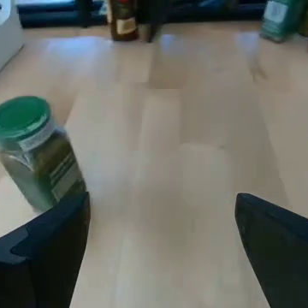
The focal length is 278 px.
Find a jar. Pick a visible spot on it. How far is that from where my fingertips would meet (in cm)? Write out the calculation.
Where the fingertips would meet: at (156, 205), depth: about 11.0 cm
Jar: at (33, 154), depth: about 19.1 cm
Ahead = object depth - fingertip depth = 19.1 - 11.0 = 8.1 cm
Right of the fingertips: about -7.7 cm
Down from the fingertips: about -2.1 cm
Straight-line distance = sqrt(ahead^2 + right^2 + down^2) = sqrt(8.1^2 + (-7.7)^2 + (-2.1)^2) = 11.4 cm
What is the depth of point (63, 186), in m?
0.22
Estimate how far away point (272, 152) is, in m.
0.28
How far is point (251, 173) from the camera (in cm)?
26.7
